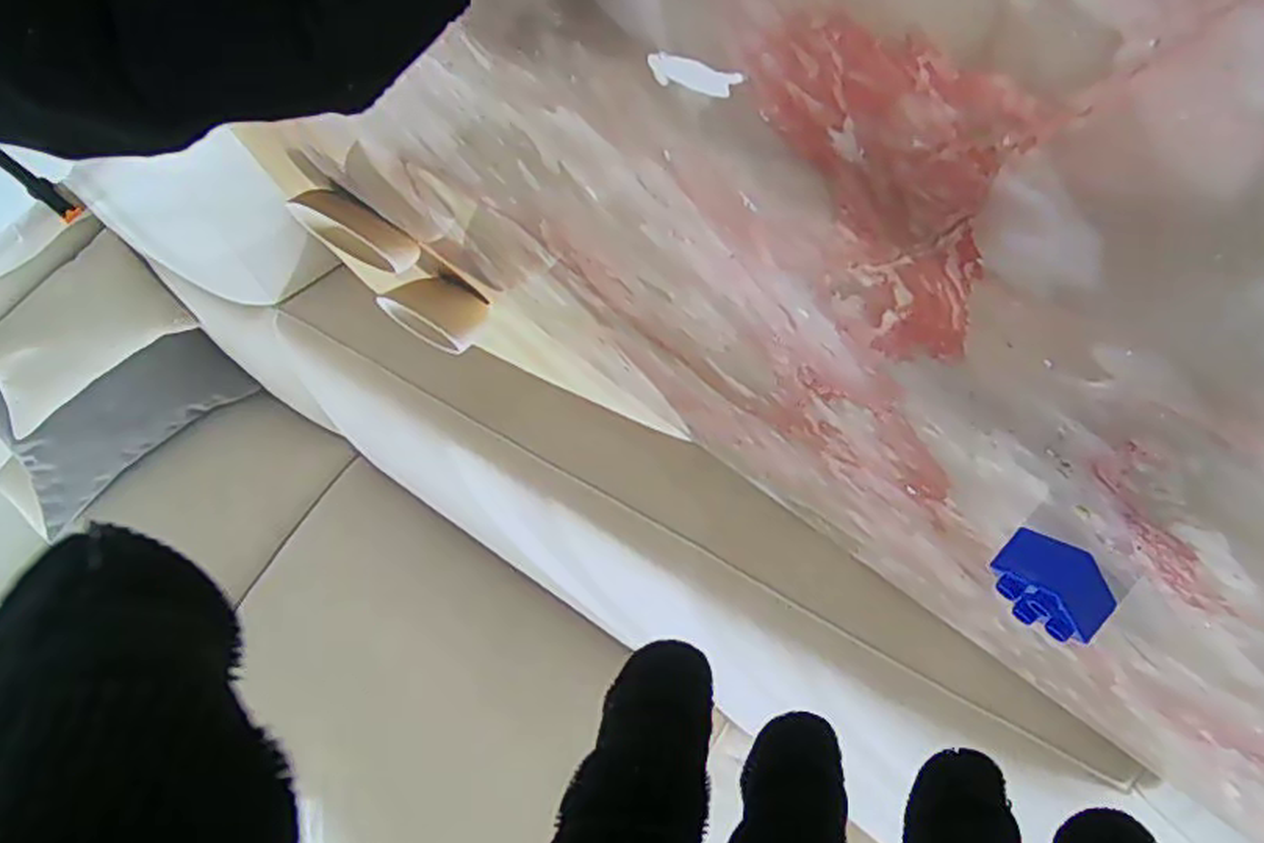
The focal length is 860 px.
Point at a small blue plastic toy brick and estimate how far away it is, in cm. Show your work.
Location: (1045, 571)
Edge pixels: (993, 558), (1110, 614)
Size in the image = √((1110 - 993)² + (614 - 558)²) = 130 px
True size ≈ 4.3 cm
Depth = focal length × true size / size in the image = 860 × 4.3 / 130 = 28.4 cm
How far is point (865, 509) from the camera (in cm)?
41.1
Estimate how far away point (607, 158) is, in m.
0.298
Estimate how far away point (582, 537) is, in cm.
55.8
